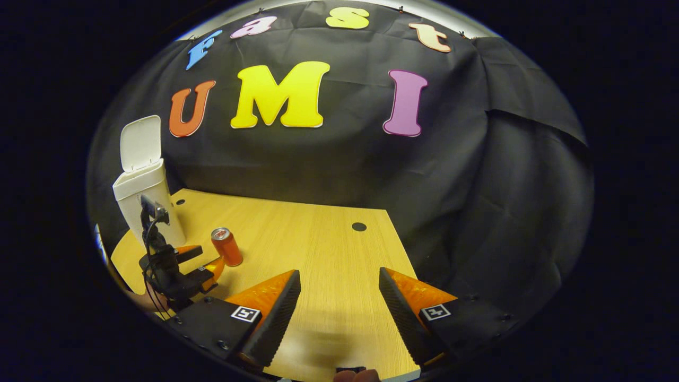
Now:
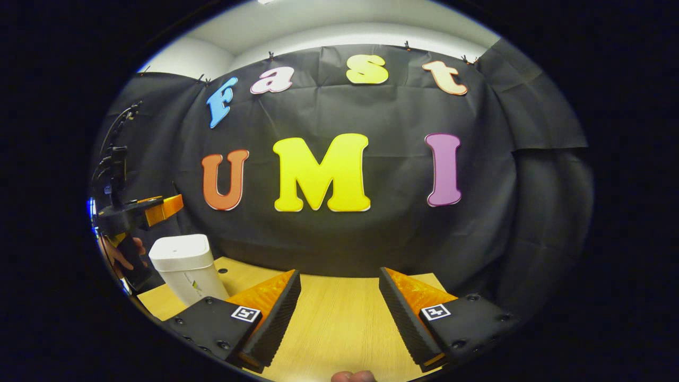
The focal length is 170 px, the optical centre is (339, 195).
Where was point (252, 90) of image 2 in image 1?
[232, 36]
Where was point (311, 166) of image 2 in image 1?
[269, 86]
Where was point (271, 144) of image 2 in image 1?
[237, 72]
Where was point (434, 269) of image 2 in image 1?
[387, 205]
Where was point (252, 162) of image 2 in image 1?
[216, 89]
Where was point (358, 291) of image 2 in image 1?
[306, 217]
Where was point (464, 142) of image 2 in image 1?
[432, 85]
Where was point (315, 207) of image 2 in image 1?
[268, 122]
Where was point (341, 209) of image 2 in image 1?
[293, 125]
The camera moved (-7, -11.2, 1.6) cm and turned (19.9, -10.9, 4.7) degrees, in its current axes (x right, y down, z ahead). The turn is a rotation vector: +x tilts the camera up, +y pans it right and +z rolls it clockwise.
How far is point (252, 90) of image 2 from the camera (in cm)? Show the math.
Same point in image 1: (232, 36)
Lens distortion: too large to triangulate
Estimated depth ≈ 61.2 cm
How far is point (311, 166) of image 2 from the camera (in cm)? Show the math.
Same point in image 1: (269, 86)
Lens distortion: too large to triangulate
Estimated depth ≈ 59.5 cm
